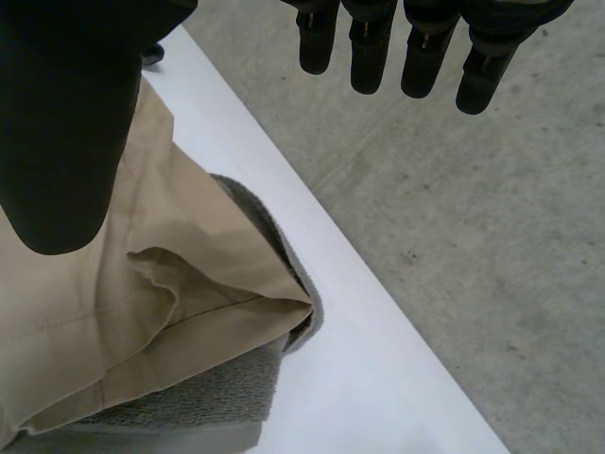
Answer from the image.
Input: What distance is pixel [440, 135] from the camera at, in cm?
Output: approx. 59.8 cm
Input: Compare pixel [245, 113] with pixel [377, 92]: which one is closer to the camera?
Output: pixel [377, 92]
Input: Pixel [304, 357] or pixel [382, 198]: which one is farther away from the camera?
Output: pixel [382, 198]
Input: Guess how far pixel [352, 138] is from the lens. Answer in cm.
Output: approx. 67.6 cm
Input: If I drew a straight line from pixel [376, 180] to pixel [352, 138], how long would it be, in cm?
Output: approx. 8.9 cm
Input: Calculate the distance from pixel [382, 198] to pixel [245, 113]. Answer in cm.
Output: approx. 33.1 cm
Input: From where this photo was taken, how far away is pixel [376, 180], in cm?
Output: approx. 65.9 cm
